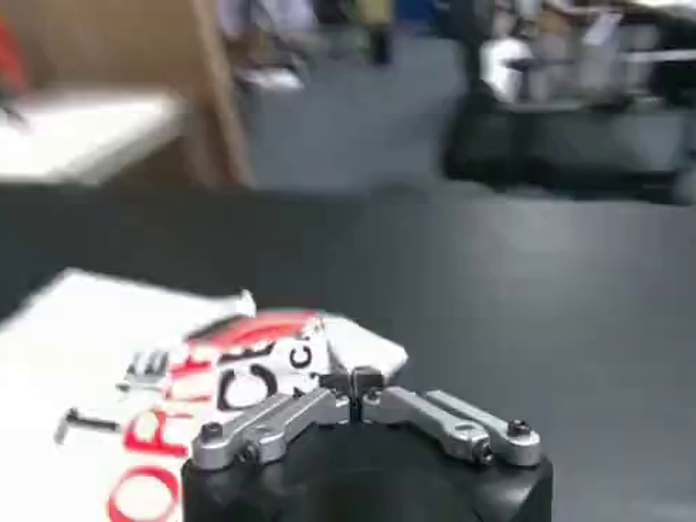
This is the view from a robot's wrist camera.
What's the distance to pixel (169, 317) from the camera position, in m?
=> The camera is 0.431 m from pixel (169, 317).
Pixel (444, 241) is how far from the camera, in m?
=> Close to 0.482 m.
At what distance from the camera does pixel (58, 356) appear, in m?
=> Estimated at 0.402 m.
Pixel (685, 290) farther than pixel (648, 409) by, in m?
=> Roughly 0.085 m farther from the camera.
Estimate how far from the lens pixel (674, 444) is. [m]
=> That's 0.257 m.
depth from camera for pixel (601, 477)
[m]
=> The camera is 0.247 m from pixel (601, 477).
What's the straight distance from pixel (601, 477) over to pixel (169, 317), in m?
=> Somewhere around 0.361 m.
